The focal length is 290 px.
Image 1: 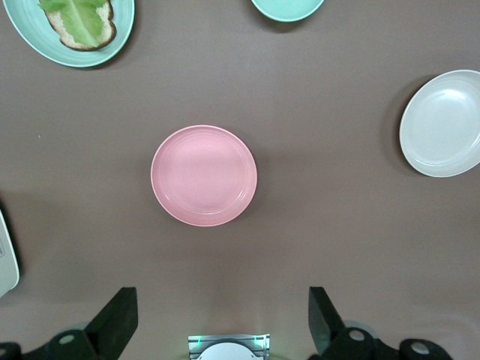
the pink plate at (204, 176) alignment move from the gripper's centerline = Left 0.06 m, then up 0.04 m
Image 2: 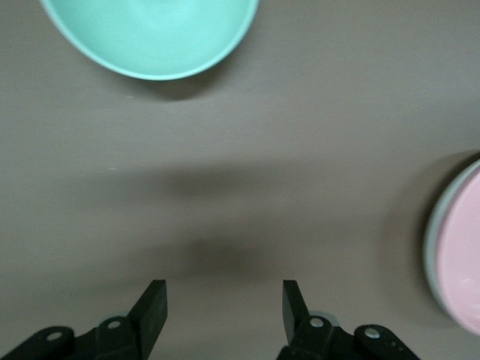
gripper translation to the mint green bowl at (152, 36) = Left 0.06 m, then up 0.17 m, then forward 0.07 m
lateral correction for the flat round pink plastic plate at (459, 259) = Right 0.24 m
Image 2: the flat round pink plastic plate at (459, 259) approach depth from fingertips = 0.14 m
